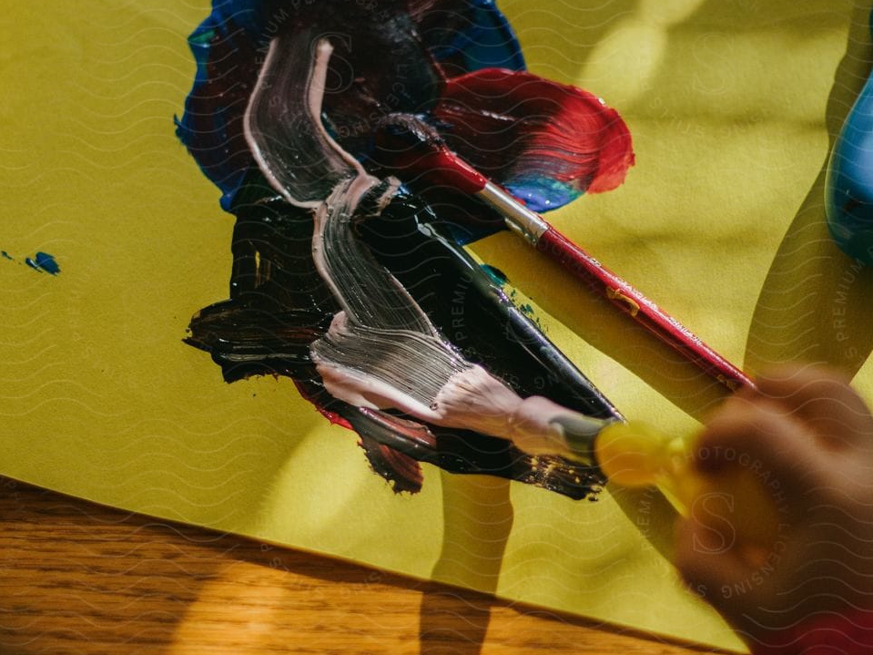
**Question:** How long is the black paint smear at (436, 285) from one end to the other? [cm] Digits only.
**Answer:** 11.8

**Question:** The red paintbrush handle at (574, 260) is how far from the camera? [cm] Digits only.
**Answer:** 39.5

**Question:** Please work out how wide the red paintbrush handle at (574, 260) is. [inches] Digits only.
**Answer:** 0.3

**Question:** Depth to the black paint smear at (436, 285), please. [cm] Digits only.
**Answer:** 39.4

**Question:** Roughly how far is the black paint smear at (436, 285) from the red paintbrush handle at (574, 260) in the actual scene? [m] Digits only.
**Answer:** 0.039

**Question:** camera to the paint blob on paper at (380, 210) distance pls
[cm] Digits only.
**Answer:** 39.7

